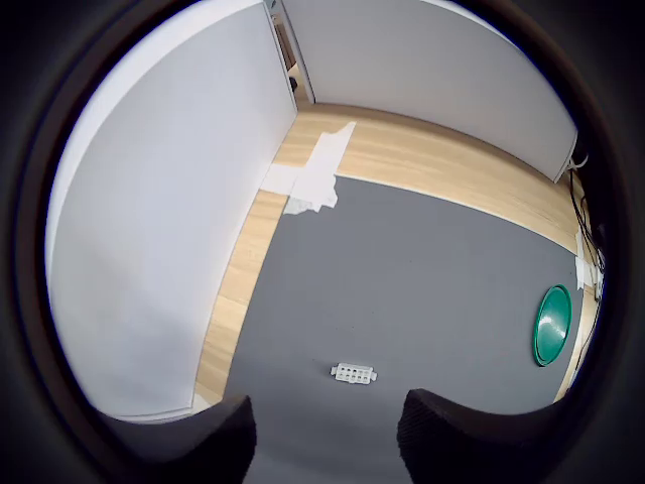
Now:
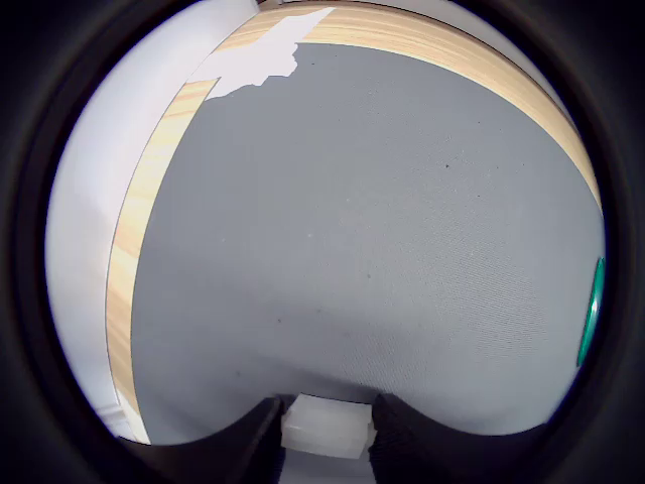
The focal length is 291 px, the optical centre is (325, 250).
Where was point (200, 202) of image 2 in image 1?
[292, 280]
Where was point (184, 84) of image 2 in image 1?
[259, 189]
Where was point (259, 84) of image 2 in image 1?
[317, 210]
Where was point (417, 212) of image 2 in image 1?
[395, 287]
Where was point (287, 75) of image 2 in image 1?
[332, 206]
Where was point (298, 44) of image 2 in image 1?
[336, 177]
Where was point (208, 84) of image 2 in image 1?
[280, 198]
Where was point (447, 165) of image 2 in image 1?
[412, 263]
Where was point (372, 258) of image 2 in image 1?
[375, 307]
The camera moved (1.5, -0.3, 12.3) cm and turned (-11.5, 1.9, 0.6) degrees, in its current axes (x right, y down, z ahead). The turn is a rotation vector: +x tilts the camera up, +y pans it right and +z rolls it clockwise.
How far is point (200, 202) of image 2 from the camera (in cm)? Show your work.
Same point in image 1: (292, 280)
Lens distortion: too large to triangulate
Depth by eye ≈ 9.9 cm
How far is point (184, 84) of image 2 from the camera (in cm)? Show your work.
Same point in image 1: (259, 189)
Lens distortion: too large to triangulate
Depth by eye ≈ 11.5 cm
